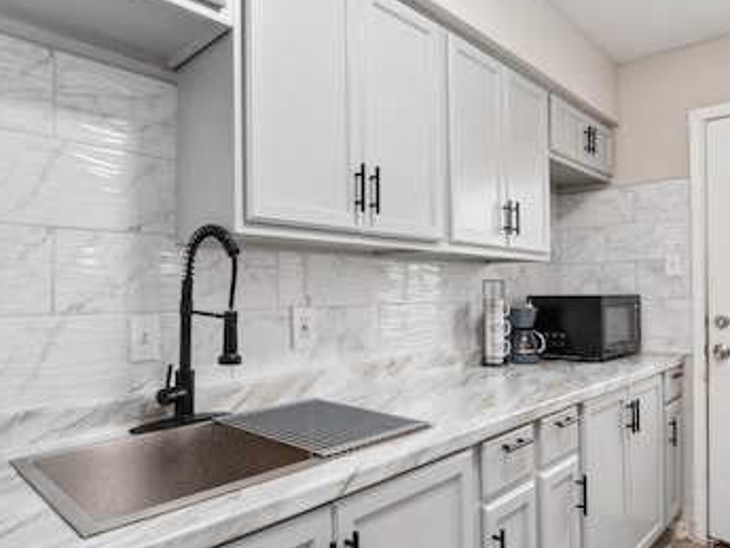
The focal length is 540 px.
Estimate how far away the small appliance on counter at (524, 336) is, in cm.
258.6
